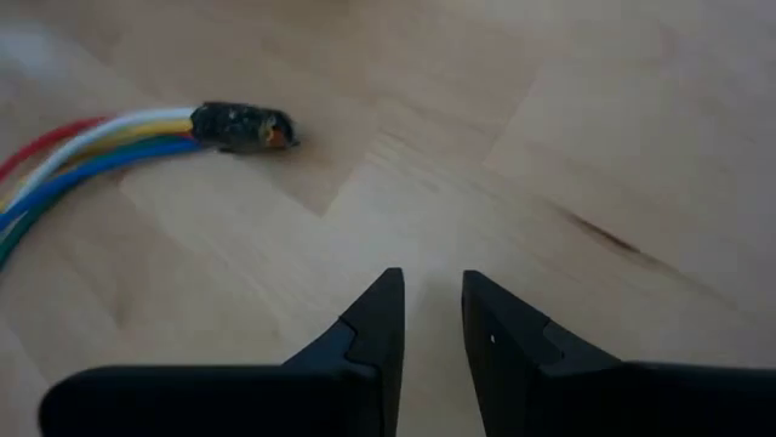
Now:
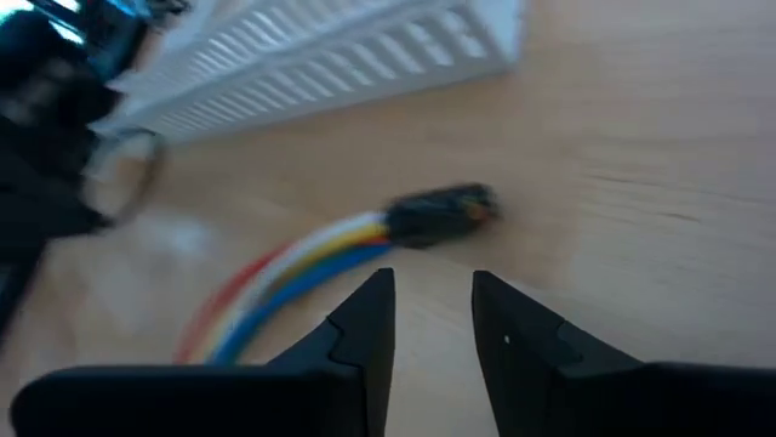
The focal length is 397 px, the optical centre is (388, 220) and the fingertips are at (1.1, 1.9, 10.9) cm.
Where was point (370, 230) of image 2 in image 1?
[180, 124]
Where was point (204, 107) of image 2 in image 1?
out of view
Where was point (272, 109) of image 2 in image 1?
out of view
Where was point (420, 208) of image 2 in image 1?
[225, 119]
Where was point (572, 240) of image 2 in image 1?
[350, 180]
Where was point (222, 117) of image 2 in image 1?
out of view
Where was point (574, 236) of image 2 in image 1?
[352, 177]
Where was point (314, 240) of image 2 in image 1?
[126, 119]
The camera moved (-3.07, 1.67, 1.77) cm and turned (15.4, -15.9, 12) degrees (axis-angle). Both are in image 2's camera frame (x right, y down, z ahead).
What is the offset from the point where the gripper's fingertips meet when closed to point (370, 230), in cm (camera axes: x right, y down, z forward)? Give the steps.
Match in image 1: (180, 124)
Lens distortion: small
With the camera's turn undone = (180, 124) rotated by (-15.4, 15.9, -12) degrees = (304, 266)
Disparity in x = 304 - 370 = -66 px
Pixels from centre = 304 - 388 = -84 px
Depth = (focal length * move right - pixels from centre * move ahead) / disparity = (397 * (-3.07) - (-84) * 1.77) / (-66) = (-1218.79 - (-148.68)) / (-66) = -1070.11 / (-66) = 16.2 cm
Right of the camera = (x - centre x) * depth / focal length = (370 - 388) * 16.2 / 397 = -0.7 cm
Down from the camera = (y - centre y) * depth / focal length = (230 - 220) * 16.2 / 397 = 0.4 cm
Offset = (right, down, depth) - fingertips = (-0.7, 0.4, 16.2) - (1.1, 1.9, 10.9) = (-1.8, -1.5, 5.3) cm
Between the fingers? no
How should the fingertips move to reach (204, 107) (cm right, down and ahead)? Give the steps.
Match in image 1: out of view, so can't triangulate
Depth by eye: about 27.4 cm
Right of the camera = (x - centre x) * depth / focal length = (204 - 388) * 27.4 / 397 = -12.7 cm
Down from the camera = (y - centre y) * depth / focal length = (107 - 220) * 27.4 / 397 = -7.8 cm
Offset = (right, down, depth) - fingertips = (-12.7, -7.8, 27.4) - (1.1, 1.9, 10.9) = (-13.8, -9.7, 16.5) cm
Between the fingers? no
